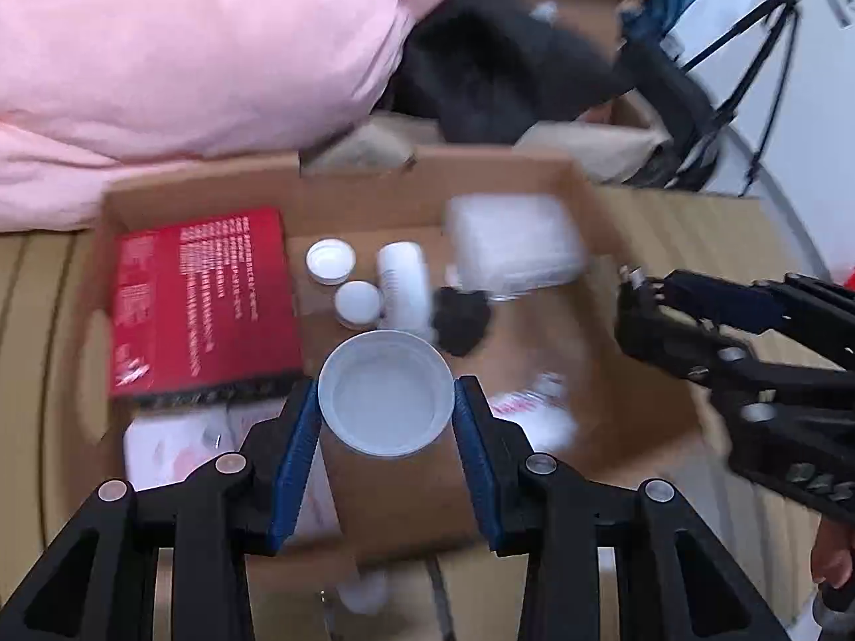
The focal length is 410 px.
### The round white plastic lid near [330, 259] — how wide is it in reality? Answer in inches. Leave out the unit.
1.1

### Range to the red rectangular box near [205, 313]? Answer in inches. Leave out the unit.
7.4

